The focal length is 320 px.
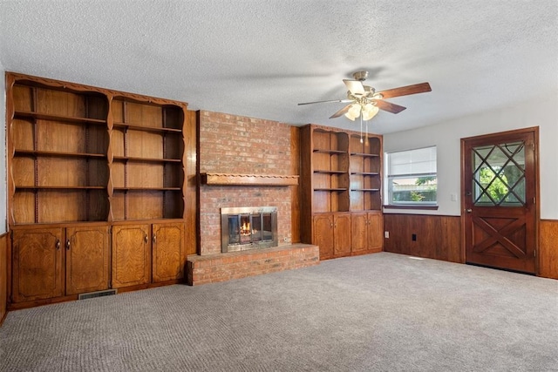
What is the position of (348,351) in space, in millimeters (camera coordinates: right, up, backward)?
(522, -1246, -2391)

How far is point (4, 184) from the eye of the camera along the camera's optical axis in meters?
3.24

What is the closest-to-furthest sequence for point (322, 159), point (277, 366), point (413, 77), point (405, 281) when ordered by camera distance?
1. point (277, 366)
2. point (413, 77)
3. point (405, 281)
4. point (322, 159)

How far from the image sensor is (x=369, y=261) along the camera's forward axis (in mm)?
5645

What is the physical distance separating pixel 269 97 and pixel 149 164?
1.95 m

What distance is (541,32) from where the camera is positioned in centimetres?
256

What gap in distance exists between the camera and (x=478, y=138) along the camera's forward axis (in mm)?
5223

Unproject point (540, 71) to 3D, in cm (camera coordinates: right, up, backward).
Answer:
(278, 122, -337)

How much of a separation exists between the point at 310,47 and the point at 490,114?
3821mm

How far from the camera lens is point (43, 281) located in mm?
3492

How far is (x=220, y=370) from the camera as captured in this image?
2148 mm

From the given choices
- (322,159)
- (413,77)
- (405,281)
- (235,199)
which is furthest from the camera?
(322,159)

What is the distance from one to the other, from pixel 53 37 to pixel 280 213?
393 centimetres

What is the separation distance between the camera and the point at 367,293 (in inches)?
150

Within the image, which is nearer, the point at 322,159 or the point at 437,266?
the point at 437,266

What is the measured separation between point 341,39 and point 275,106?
6.86 feet

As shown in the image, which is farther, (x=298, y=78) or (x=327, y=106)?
(x=327, y=106)

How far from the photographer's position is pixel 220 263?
448 cm

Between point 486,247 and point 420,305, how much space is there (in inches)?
100

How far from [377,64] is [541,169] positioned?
127 inches

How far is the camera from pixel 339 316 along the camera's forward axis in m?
3.08

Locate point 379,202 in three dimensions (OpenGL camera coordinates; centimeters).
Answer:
(212, -35, -668)

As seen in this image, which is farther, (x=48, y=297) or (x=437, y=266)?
(x=437, y=266)
